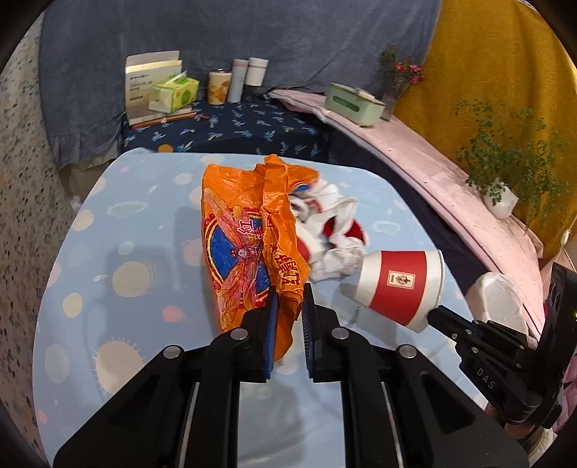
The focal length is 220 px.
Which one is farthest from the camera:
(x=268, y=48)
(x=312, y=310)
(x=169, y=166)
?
(x=268, y=48)

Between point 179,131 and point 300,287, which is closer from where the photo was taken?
point 300,287

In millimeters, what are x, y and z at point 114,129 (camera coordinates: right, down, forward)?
(-612, -365, 532)

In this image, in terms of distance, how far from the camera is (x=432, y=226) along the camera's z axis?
2.102 feet

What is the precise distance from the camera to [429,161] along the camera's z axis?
0.719 meters

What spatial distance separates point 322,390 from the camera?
18.1cm

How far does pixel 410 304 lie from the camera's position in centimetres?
18.4

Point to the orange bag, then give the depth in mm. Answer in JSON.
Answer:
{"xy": [249, 245], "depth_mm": 148}

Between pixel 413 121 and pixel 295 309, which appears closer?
pixel 295 309

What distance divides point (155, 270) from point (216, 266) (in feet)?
0.444

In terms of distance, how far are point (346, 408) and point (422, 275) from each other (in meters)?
0.178

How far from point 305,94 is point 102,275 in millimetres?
1022

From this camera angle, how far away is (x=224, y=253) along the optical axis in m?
0.148

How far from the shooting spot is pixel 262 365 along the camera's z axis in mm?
63

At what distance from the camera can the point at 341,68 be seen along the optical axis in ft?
2.905

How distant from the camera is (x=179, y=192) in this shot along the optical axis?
322 millimetres

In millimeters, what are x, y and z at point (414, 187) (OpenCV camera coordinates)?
(344, -130, 535)

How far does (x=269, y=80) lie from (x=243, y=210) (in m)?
0.934
